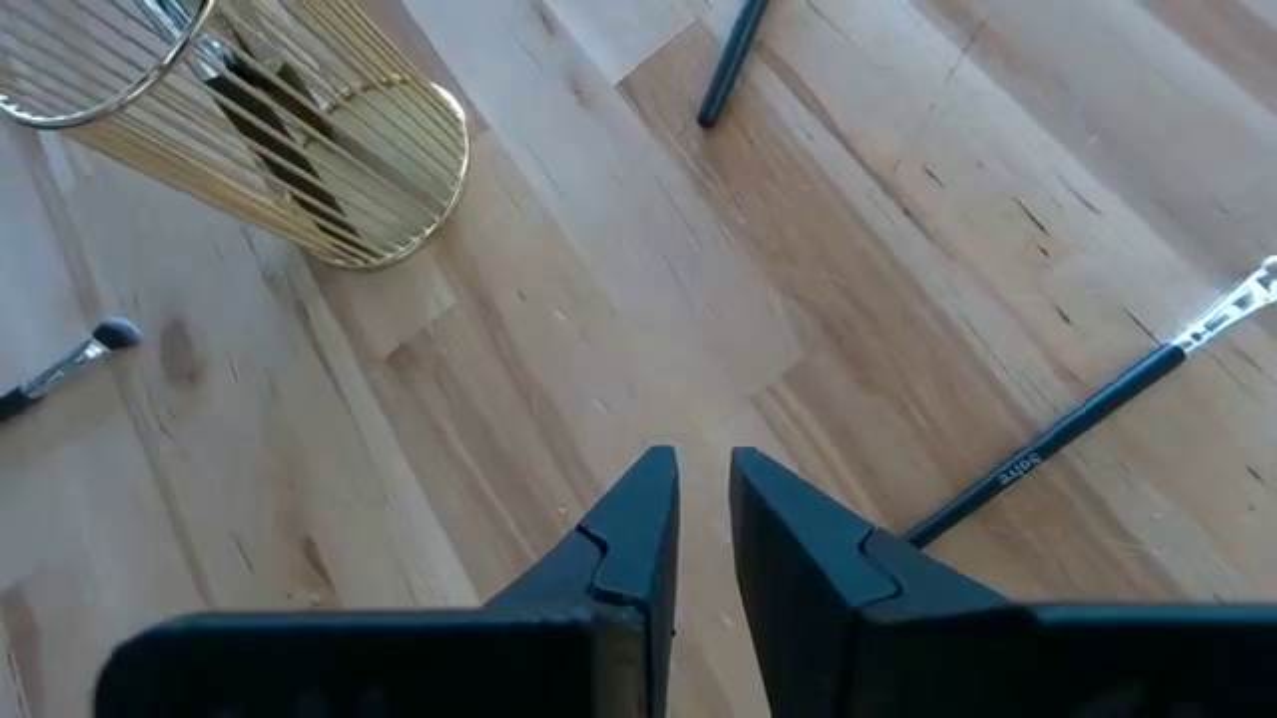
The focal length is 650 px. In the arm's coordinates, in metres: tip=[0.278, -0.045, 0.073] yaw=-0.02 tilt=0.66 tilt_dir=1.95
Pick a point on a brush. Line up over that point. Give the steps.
Brush: at (1080, 423)
Spot straight below the gripper: (774, 491)
Gap right in the image ≈ 0.081 m
Gap up in the image ≈ 0.017 m
Image right, in the arm's axes = (cos(yaw), sin(yaw)) = (cos(-0.02), sin(-0.02)) = (1.000, -0.020)
Image up, in the arm's axes = (-sin(yaw), cos(yaw)) = (0.020, 1.000)
Move = gap right × image right + gap up × image up = 0.081 × (1.000, -0.020) + 0.017 × (0.020, 1.000) = (0.081, 0.015) m
Goal = tip + move = (0.278, -0.045) + (0.081, 0.015) = (0.359, -0.030) m
Distance to move = √(0.081² + 0.015²) = 0.082 m
Lined up to begin with (within 0.02 m)? 0.082 ≥ 0.02, so no
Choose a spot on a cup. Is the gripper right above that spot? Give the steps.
Cup: at (262, 138)
Spot straight below the gripper: (774, 491)
Gap right in the image ≈ -0.127 m
Gap up in the image ≈ 0.093 m
Image right, in the arm's axes = (cos(yaw), sin(yaw)) = (cos(-0.02), sin(-0.02)) = (1.000, -0.020)
Image up, in the arm's axes = (-sin(yaw), cos(yaw)) = (0.020, 1.000)
Move = gap right × image right + gap up × image up = -0.127 × (1.000, -0.020) + 0.093 × (0.020, 1.000) = (-0.125, 0.096) m
Goal = tip + move = (0.278, -0.045) + (-0.125, 0.096) = (0.153, 0.051) m
Distance to move = √((-0.125)² + 0.096²) = 0.158 m
Lined up (within 0.02 m)? 0.158 ≥ 0.02, so no
